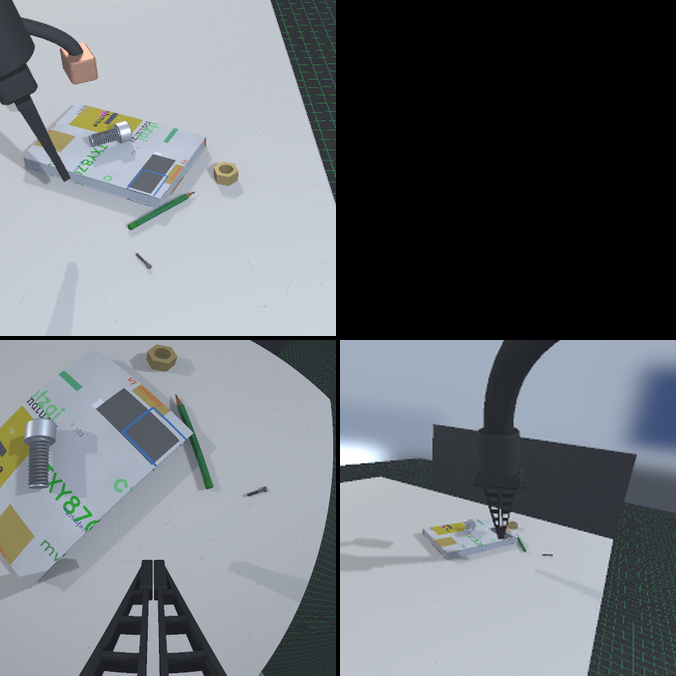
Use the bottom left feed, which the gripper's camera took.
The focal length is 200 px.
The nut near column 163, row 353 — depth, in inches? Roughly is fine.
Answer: 6
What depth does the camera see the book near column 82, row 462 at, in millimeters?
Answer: 135
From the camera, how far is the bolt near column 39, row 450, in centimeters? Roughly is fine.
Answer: 11
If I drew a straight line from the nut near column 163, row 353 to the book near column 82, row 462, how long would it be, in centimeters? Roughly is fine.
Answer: 14
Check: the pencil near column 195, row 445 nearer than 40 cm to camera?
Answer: Yes
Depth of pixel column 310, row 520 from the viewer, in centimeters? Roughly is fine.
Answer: 19
